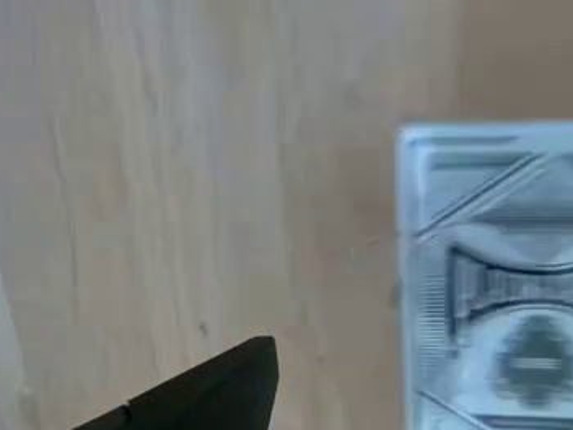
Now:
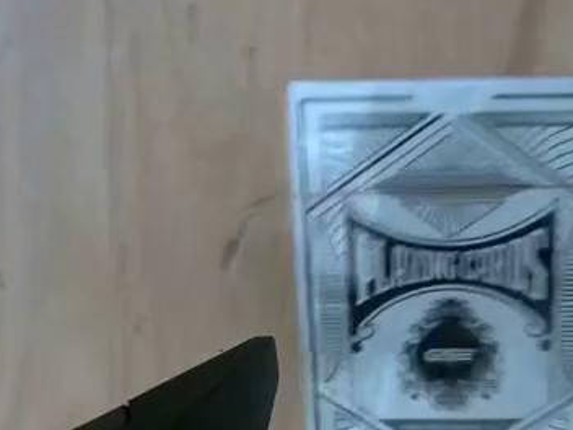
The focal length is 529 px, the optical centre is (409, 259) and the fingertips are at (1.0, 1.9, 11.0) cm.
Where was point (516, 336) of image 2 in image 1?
out of view
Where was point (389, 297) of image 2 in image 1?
[484, 313]
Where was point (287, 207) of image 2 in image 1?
[394, 236]
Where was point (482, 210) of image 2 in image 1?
[572, 240]
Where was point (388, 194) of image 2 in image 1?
[486, 225]
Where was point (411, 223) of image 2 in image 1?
[506, 251]
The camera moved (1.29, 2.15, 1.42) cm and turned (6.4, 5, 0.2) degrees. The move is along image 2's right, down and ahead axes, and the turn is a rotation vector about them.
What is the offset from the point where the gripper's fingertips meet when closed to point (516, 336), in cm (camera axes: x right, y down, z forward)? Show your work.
Same point in image 1: out of view, so can't triangulate
Depth ≈ 12.9 cm
Right of the camera = (x − centre x) × depth / focal length = (516 − 409) × 12.9 / 529 = 2.6 cm
Down from the camera = (y − centre y) × depth / focal length = (336 − 259) × 12.9 / 529 = 1.9 cm
From the fingertips = (right, down, depth) − fingertips = (2.6, 1.9, 12.9) − (1.0, 1.9, 11.0) = (1.6, 0.0, 1.9) cm
Between the fingers? no
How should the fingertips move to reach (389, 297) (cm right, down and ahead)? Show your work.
Same point in image 1: (484, 313)
Lens distortion: small
Corrected for the turn = (484, 313) rotated by (-6.4, -5, -0.2) degrees = (439, 373)
Shift in y = 373 − 297 = 76 px
Pixels from centre = 373 − 259 = 114 px
Depth = (focal length × move down − pixels from centre × move ahead) / shift = (529 × 2.15 − 114 × 1.42) / 76 = (1137.35 − 161.88) / 76 = 975.47 / 76 = 12.8 cm
Right of the camera = (x − centre x) × depth / focal length = (389 − 409) × 12.8 / 529 = -0.5 cm
Down from the camera = (y − centre y) × depth / focal length = (297 − 259) × 12.8 / 529 = 0.9 cm
From the fingertips = (right, down, depth) − fingertips = (-0.5, 0.9, 12.8) − (1.0, 1.9, 11.0) = (-1.5, -1.0, 1.8) cm
Between the fingers? no
